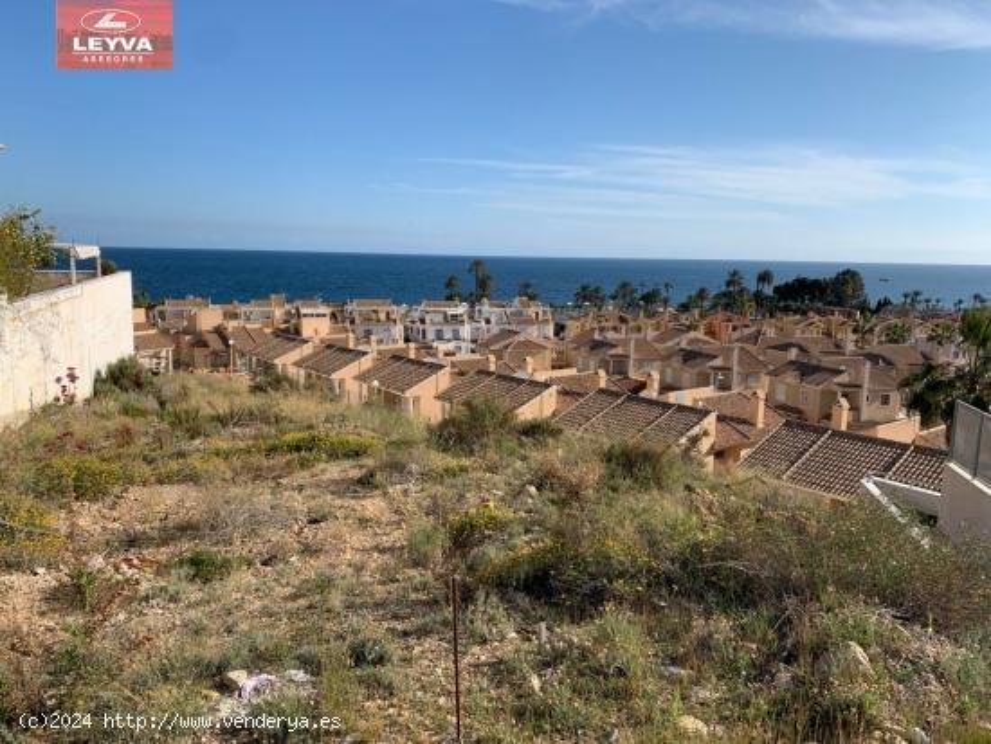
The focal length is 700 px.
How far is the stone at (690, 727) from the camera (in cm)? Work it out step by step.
Edges: (676, 720), (709, 732)
True size ~ 21.1 cm
Size in pixels = sqrt((709 - 676)**2 + (732 - 720)**2) = 35 px
Depth = focal length * true size / size in pixels = 700 * 21.1 / 35 = 422.0 cm
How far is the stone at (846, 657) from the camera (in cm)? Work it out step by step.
Edges: (818, 664), (872, 664)
True size ~ 35.6 cm
Size in pixels = 872 - 818 = 54 px
Depth = focal length * true size / size in pixels = 700 * 35.6 / 54 = 461.5 cm
